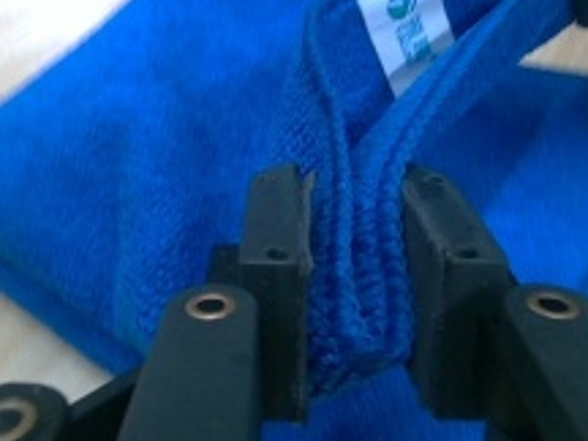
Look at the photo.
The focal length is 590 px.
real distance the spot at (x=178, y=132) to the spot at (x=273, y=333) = 7 cm
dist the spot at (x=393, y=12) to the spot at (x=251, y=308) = 8 cm
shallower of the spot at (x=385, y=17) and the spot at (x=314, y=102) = The spot at (x=314, y=102)
